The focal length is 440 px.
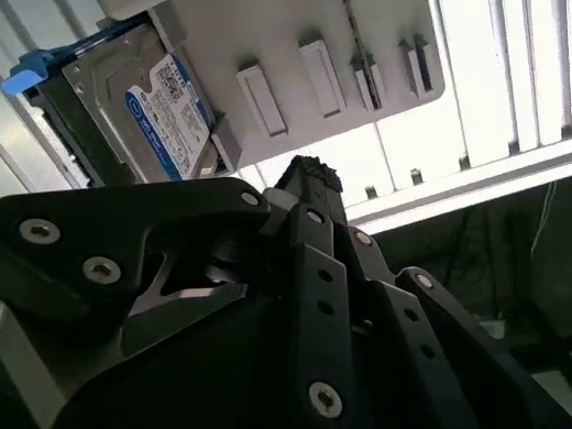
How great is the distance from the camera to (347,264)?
4.64 inches

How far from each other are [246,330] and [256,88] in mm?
260

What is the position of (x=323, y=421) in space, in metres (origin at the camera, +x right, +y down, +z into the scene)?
(0.005, 0.028, 0.060)

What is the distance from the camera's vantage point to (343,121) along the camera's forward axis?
0.333m

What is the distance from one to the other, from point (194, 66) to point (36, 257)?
27.1 centimetres

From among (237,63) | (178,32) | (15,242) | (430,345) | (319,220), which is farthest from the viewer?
(237,63)

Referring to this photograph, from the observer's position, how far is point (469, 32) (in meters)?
0.305

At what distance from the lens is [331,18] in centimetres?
29.4

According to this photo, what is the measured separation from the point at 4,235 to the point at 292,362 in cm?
4.9

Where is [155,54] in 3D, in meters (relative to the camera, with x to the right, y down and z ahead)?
(-0.078, -0.096, 0.258)

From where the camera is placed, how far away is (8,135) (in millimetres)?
355

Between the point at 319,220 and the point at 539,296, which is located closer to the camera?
the point at 319,220

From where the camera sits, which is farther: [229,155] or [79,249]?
[229,155]

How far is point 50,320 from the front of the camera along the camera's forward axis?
0.067m

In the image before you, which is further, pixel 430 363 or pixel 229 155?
pixel 229 155

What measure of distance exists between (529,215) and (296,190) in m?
1.406

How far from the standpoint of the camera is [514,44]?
0.308 meters

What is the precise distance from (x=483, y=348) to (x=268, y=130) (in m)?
0.254

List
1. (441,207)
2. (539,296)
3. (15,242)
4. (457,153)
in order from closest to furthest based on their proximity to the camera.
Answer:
1. (15,242)
2. (457,153)
3. (441,207)
4. (539,296)

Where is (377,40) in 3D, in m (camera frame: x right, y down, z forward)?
(0.064, -0.121, 0.301)

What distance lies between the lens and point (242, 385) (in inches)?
2.69

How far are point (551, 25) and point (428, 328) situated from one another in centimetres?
30.2

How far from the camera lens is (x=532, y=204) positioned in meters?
1.322
